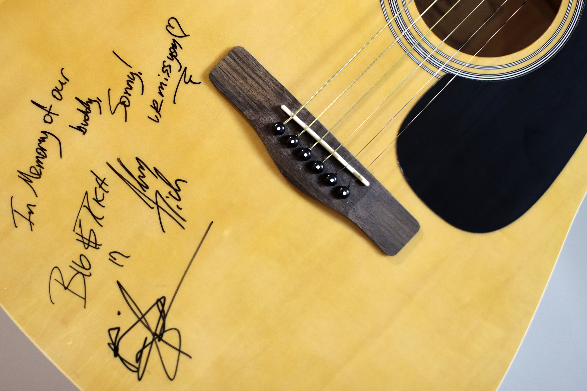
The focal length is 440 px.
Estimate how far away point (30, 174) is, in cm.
25.5
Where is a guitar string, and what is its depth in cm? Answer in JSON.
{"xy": [458, 72], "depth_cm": 29.4}
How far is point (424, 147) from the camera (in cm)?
28.5
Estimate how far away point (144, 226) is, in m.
0.257
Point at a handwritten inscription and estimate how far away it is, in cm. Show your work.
Pixel: (150, 331)
Edges: (131, 371), (210, 222)
Span in the image = sqrt((210 - 131)^2 + (371 - 222)^2) = 169 px
True span ≈ 9.8 cm
Distance = focal length * true span / span in the image = 440 * 9.8 / 169 = 25.5 cm
